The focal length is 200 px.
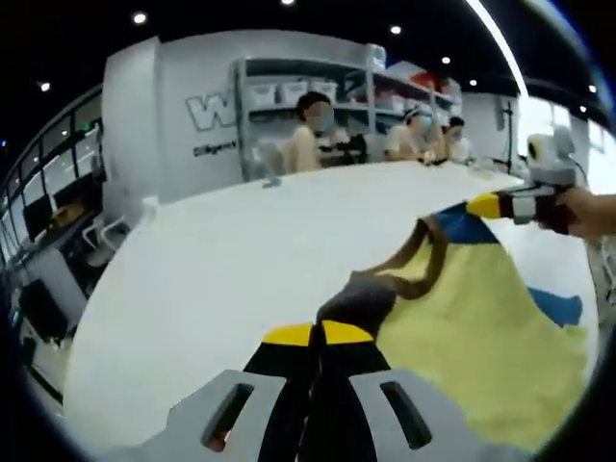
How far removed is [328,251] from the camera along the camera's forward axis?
1.103 ft

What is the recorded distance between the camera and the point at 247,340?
190mm

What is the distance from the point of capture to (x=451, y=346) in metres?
0.14

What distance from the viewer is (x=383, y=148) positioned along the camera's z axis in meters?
1.61

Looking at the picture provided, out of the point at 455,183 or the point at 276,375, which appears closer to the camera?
the point at 276,375

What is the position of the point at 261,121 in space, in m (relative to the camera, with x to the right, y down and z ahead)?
(-0.638, -1.345, 2.222)

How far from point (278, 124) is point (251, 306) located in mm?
2574

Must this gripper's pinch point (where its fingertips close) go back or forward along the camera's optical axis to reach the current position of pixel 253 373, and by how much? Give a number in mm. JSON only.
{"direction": "back", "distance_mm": 66}

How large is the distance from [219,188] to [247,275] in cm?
237.3

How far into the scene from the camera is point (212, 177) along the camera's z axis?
2236mm

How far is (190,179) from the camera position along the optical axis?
2103 millimetres

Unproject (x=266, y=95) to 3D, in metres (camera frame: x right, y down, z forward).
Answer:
(-0.464, -1.337, 1.675)

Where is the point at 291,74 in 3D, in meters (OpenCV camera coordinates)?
(-0.280, -1.995, 2.054)

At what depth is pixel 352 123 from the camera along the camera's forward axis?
8.935 ft

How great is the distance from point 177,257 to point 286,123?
8.150 feet

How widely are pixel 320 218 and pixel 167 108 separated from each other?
2.49 m

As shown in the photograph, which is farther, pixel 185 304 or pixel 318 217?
pixel 318 217

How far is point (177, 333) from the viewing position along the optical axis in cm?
18.7

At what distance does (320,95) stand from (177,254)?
1.36 metres

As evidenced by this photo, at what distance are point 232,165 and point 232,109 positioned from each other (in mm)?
714

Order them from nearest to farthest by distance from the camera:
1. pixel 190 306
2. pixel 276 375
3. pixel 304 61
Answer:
pixel 276 375 → pixel 190 306 → pixel 304 61

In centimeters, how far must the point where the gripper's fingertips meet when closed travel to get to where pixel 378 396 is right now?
8.1

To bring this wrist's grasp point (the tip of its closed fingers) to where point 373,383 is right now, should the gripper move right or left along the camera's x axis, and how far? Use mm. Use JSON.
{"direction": "right", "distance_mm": 23}

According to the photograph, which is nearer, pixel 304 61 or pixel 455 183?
pixel 455 183

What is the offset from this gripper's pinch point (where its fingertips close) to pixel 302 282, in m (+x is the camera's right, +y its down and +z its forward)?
(-0.012, 0.020, 0.149)

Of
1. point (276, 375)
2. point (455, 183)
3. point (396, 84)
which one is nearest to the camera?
point (276, 375)

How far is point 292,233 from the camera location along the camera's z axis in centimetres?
40.4
